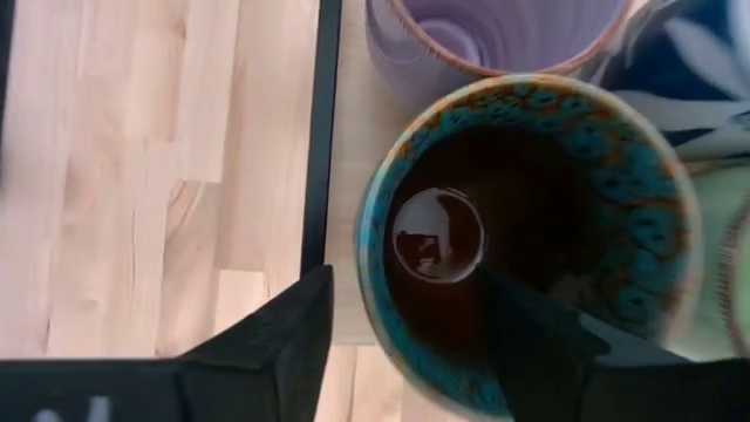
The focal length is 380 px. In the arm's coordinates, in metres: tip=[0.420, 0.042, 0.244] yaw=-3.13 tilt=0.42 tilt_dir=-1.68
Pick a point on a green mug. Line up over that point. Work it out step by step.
Green mug: pixel (715, 339)
Where the gripper would land: (368, 248)
Offset right in the image ~ 0.106 m
Offset up in the image ~ -0.022 m
Image right, in the arm's axes = (cos(yaw), sin(yaw)) = (cos(-3.13), sin(-3.13)) = (-1.000, -0.012)
Image up, in the arm's axes = (-sin(yaw), cos(yaw)) = (0.012, -1.000)
Move = offset right * image right + offset up * image up = 0.106 * (-1.000, -0.012) + (-0.022) * (0.012, -1.000) = (-0.106, 0.021) m
Goal = tip + move = (0.420, 0.042) + (-0.106, 0.021) = (0.314, 0.063) m
Distance to move = sqrt((-0.106)**2 + 0.021**2) = 0.108 m
Lined up before the move (within 0.02 m)? 0.108 >= 0.02, so no
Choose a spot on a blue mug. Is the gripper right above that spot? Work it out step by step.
Blue mug: pixel (675, 66)
Where the gripper would land: (368, 248)
Offset right in the image ~ 0.101 m
Offset up in the image ~ 0.074 m
Image right, in the arm's axes = (cos(yaw), sin(yaw)) = (cos(-3.13), sin(-3.13)) = (-1.000, -0.012)
Image up, in the arm's axes = (-sin(yaw), cos(yaw)) = (0.012, -1.000)
Move = offset right * image right + offset up * image up = 0.101 * (-1.000, -0.012) + 0.074 * (0.012, -1.000) = (-0.100, -0.075) m
Goal = tip + move = (0.420, 0.042) + (-0.100, -0.075) = (0.320, -0.033) m
Distance to move = sqrt((-0.100)**2 + (-0.075)**2) = 0.125 m
Lined up (within 0.02 m)? 0.125 >= 0.02, so no
